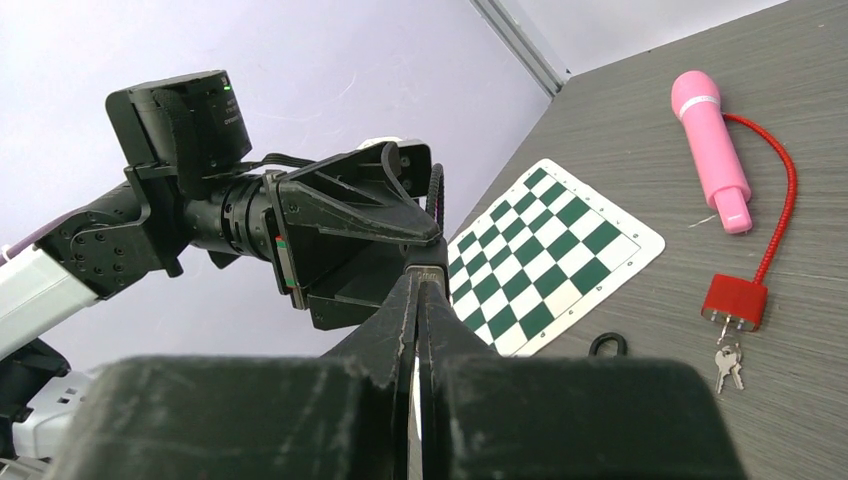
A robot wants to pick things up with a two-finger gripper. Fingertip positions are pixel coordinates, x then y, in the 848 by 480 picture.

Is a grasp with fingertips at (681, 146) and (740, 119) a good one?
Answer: Yes

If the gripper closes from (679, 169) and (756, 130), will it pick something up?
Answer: Yes

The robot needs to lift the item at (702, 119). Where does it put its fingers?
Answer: [[687, 164], [748, 138]]

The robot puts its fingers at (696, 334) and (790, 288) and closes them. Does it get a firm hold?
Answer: Yes

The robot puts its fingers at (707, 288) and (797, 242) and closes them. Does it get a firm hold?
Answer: No

